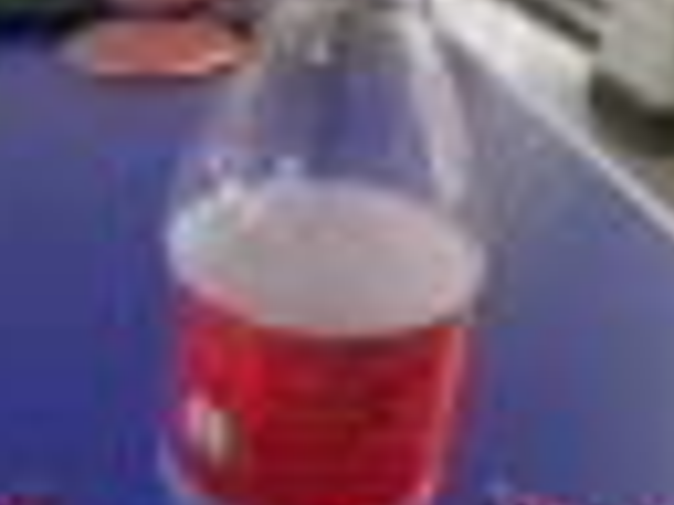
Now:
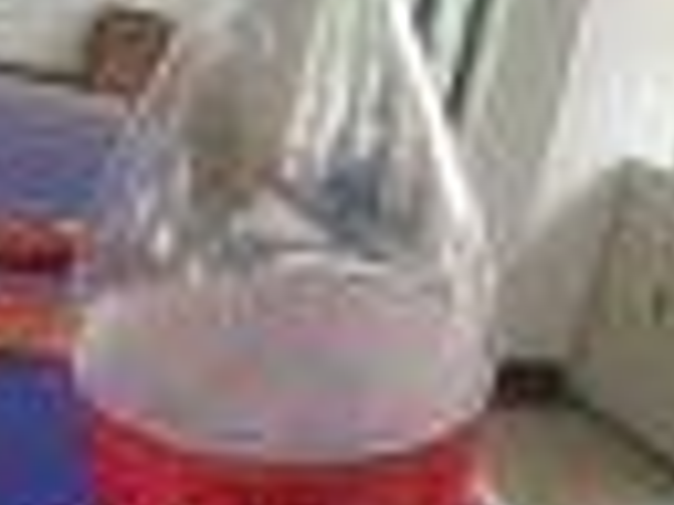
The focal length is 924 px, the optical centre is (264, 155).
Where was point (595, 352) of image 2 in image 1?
out of view
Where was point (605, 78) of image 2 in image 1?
out of view
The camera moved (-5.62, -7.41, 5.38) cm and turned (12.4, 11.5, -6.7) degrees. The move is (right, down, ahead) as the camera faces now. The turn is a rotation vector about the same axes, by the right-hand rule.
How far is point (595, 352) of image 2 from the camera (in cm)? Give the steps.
In image 1: out of view, so can't triangulate
Depth by eye ≈ 317.2 cm
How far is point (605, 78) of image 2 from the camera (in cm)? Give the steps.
In image 1: out of view, so can't triangulate
Depth by eye ≈ 312.1 cm
